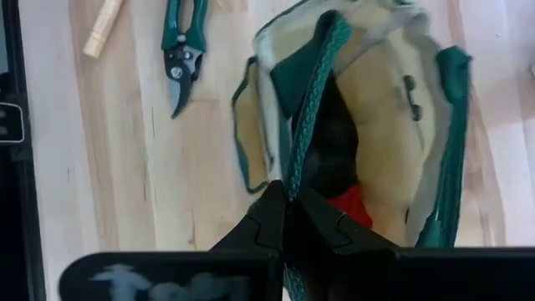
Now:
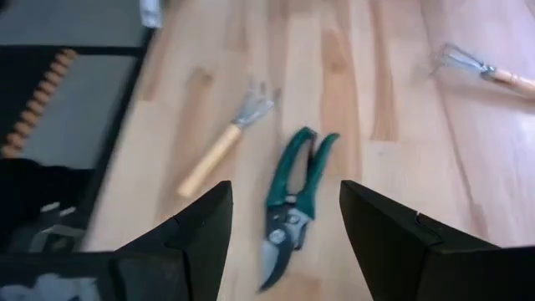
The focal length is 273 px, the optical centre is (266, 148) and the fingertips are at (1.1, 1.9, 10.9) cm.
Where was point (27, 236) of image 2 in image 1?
out of view
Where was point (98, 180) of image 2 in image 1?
[16, 59]
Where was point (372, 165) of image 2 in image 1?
out of view
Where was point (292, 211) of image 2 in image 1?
[185, 48]
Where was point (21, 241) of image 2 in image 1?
out of view
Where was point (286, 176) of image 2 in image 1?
[175, 17]
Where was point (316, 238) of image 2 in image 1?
[210, 67]
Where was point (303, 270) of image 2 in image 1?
[203, 94]
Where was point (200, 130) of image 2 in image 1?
out of view
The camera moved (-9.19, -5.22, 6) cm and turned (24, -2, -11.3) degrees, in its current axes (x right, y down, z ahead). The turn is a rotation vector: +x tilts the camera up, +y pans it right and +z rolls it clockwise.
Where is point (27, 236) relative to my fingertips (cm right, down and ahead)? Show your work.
Match in image 1: out of view, so can't triangulate
Depth ≈ 21.8 cm
Right of the camera ≈ -19.3 cm
Down from the camera ≈ 7.1 cm
From the fingertips = (right, down, depth) - fingertips = (-19.3, 7.1, 21.8) - (1.1, 1.9, 10.9) = (-20.4, 5.2, 10.9) cm
Between the fingers? no
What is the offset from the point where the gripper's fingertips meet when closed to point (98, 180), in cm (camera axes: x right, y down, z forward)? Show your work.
Match in image 1: (16, 59)
Lens distortion: small
Corrected for the turn = (16, 59) rotated by (-24, 2, 11.3) degrees = (60, 135)
Shift in y = 135 - 180 = -45 px
Pixels from centre = 135 - 148 = -13 px
Depth = (focal length · move down - pixels from centre · move ahead) / shift = (273 · (-5.22) - (-13) · 6) / (-45) = (-1425.06 - (-78)) / (-45) = -1347.06 / (-45) = 29.9 cm
Right of the camera = (x - centre x) · depth / focal length = (98 - 266) · 29.9 / 273 = -18.4 cm
Down from the camera = (y - centre y) · depth / focal length = (180 - 148) · 29.9 / 273 = 3.5 cm
From the fingertips = (right, down, depth) - fingertips = (-18.4, 3.5, 29.9) - (1.1, 1.9, 10.9) = (-19.5, 1.6, 19.0) cm
Between the fingers? no
